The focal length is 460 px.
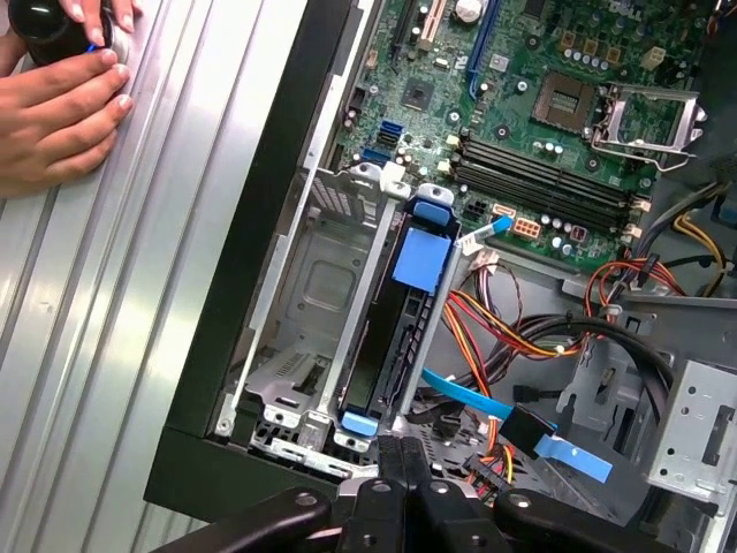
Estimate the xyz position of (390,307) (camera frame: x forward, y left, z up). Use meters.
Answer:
(0.219, -0.011, -0.012)

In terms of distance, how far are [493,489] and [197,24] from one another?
404 millimetres

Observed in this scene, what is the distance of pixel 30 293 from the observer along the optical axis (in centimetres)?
37.5

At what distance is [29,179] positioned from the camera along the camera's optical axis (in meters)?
0.36

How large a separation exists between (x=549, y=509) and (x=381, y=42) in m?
0.35

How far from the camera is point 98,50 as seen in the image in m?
0.35

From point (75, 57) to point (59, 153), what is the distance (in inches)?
2.88

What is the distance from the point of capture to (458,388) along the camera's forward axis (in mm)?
260

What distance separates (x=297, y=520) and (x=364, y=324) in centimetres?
12.9

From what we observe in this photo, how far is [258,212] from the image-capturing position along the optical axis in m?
0.20

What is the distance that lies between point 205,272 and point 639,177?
0.36 metres

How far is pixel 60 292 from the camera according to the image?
37.5 centimetres

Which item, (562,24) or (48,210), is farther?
(48,210)

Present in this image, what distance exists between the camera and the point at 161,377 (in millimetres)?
377

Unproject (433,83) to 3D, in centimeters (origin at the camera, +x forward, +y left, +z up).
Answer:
(35.4, -5.1, 15.6)

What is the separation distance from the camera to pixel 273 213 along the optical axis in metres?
0.20

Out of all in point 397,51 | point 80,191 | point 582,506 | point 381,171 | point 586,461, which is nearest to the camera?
point 586,461

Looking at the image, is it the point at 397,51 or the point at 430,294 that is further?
the point at 397,51

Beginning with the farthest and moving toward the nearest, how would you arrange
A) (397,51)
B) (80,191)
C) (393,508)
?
(80,191)
(397,51)
(393,508)

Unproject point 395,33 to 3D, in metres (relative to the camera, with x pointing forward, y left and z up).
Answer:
(0.349, -0.021, 0.192)

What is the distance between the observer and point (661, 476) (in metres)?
0.21

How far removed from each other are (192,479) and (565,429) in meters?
0.28

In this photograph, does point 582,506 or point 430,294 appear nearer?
point 430,294
